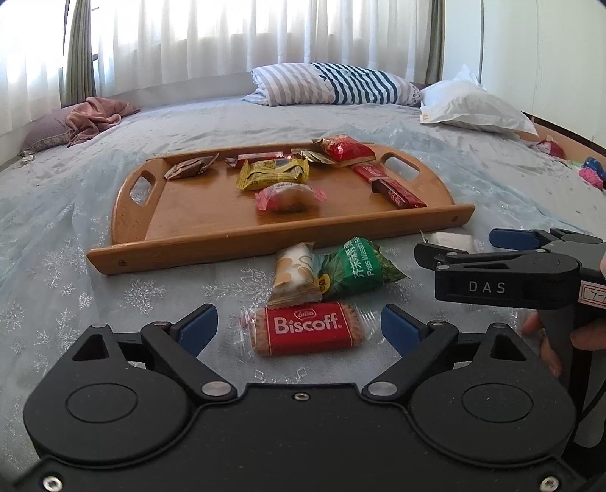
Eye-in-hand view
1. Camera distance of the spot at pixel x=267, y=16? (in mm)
1276
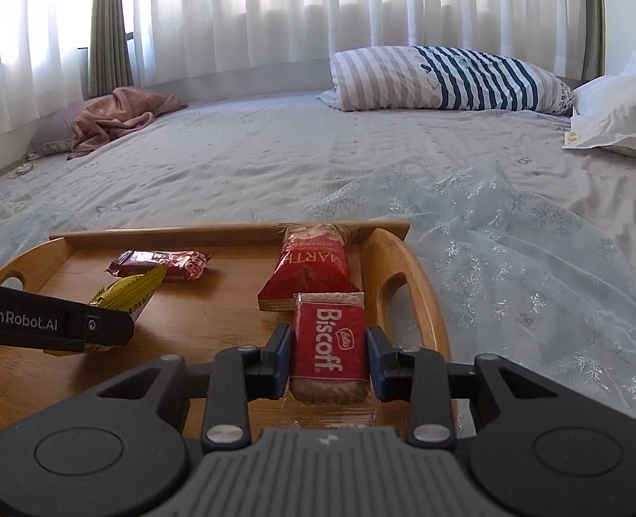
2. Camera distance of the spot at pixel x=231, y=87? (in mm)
1455
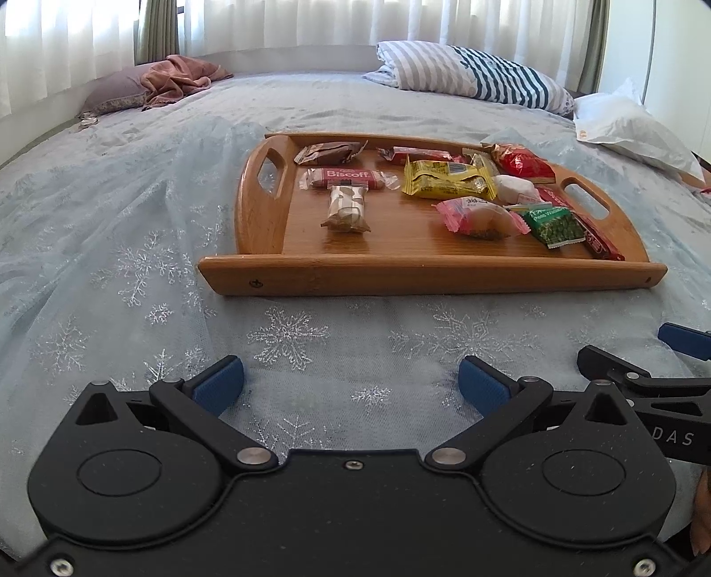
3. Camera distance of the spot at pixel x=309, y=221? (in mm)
238
